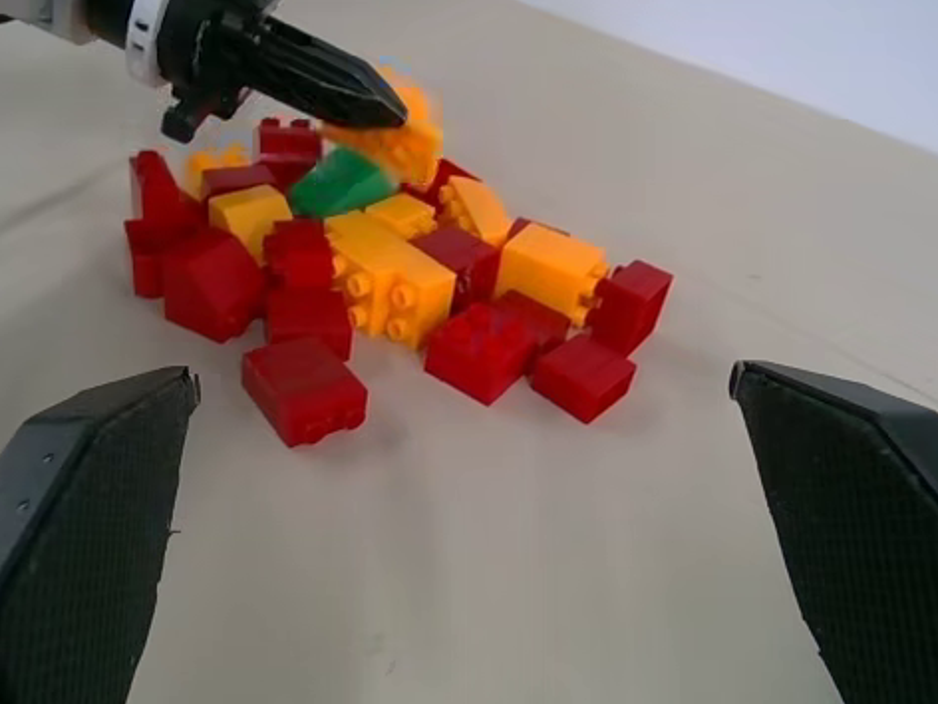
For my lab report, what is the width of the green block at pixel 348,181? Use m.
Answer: about 0.042 metres
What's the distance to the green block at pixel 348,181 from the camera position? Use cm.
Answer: about 35.1 centimetres
